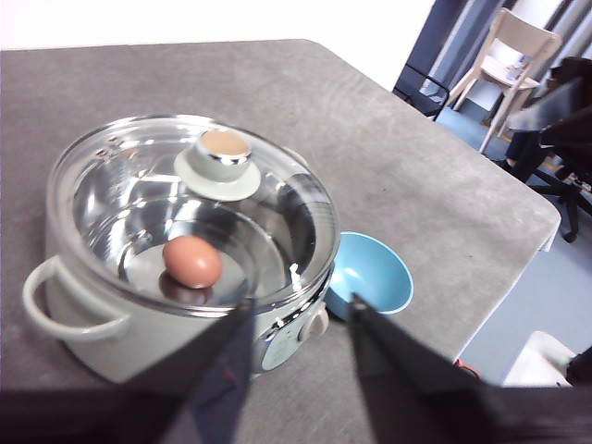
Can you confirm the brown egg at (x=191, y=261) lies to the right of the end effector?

Nope

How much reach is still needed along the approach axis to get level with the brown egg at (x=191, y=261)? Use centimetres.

22.2 cm

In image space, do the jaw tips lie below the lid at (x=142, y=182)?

Yep

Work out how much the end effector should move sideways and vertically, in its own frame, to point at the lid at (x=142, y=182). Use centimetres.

Left: 15.3 cm, down: 3.4 cm

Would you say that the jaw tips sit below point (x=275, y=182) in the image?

Yep

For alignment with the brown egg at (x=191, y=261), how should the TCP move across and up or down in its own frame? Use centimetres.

Left: 9.8 cm, down: 9.1 cm

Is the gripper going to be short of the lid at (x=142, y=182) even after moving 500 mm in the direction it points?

Nope

